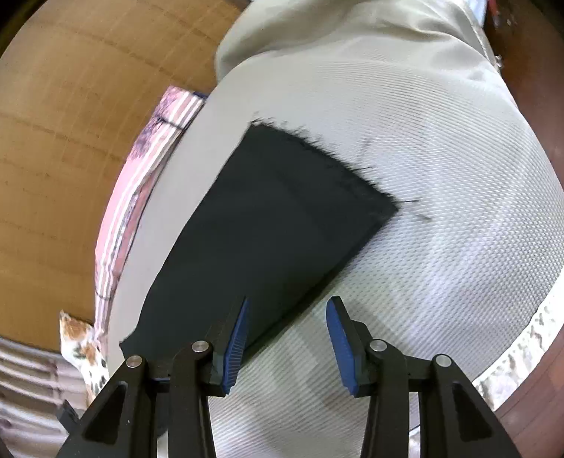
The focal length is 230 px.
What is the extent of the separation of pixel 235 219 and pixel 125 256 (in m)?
0.52

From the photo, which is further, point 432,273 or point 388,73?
point 388,73

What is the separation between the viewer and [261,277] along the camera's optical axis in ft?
0.57

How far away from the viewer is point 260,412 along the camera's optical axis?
0.443 feet

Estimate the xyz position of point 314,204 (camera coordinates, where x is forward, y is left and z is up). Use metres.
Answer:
(0.162, -0.023, 0.018)

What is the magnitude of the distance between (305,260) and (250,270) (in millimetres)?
53

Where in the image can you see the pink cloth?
[139, 199]

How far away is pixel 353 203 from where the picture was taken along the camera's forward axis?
14.4 cm

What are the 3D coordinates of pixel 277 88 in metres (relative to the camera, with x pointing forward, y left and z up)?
(0.263, 0.007, 0.186)

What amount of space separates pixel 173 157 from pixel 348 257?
482 millimetres

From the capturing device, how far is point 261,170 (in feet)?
0.70

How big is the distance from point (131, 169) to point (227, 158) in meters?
0.36

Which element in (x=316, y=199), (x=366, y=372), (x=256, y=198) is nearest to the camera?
(x=366, y=372)

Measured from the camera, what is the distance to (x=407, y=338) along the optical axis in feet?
0.33

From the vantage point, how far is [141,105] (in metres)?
0.49

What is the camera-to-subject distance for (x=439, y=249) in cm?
10.3

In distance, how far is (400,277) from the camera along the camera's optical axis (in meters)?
0.11

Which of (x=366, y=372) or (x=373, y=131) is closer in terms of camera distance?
(x=366, y=372)

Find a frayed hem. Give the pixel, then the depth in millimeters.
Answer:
(325,155), 173 millimeters
